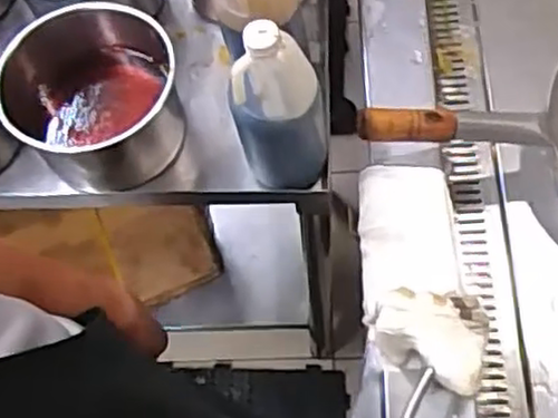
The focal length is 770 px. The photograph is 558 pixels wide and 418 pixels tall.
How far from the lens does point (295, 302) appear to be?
129.5 centimetres

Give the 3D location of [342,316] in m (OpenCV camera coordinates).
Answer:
(0.121, 0.203, 1.471)

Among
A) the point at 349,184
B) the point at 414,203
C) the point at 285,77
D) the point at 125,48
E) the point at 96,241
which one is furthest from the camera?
the point at 349,184

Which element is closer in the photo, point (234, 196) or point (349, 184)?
point (234, 196)

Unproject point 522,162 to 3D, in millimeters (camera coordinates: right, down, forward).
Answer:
(276, -53, 860)

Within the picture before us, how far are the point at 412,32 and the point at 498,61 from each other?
0.15 meters

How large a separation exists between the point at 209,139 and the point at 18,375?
0.58 meters

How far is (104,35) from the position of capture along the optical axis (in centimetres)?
81.8

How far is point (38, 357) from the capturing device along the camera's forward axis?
31.4 centimetres

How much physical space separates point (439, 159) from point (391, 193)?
0.09m

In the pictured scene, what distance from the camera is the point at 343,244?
56.54 inches

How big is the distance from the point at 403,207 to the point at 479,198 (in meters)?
0.15

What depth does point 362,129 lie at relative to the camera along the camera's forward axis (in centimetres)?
72.7

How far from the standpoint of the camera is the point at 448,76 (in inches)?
36.12

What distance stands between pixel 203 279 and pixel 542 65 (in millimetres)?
533

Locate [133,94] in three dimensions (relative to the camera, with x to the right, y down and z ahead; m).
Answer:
(-0.162, -0.129, 0.864)

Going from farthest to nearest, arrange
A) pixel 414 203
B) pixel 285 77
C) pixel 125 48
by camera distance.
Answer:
pixel 125 48
pixel 414 203
pixel 285 77

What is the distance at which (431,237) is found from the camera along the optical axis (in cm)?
73.5

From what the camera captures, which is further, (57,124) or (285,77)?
(57,124)

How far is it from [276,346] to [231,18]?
32.33 inches

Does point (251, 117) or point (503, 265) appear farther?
point (503, 265)

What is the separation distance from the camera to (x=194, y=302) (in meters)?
1.29

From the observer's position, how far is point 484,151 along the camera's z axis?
864mm
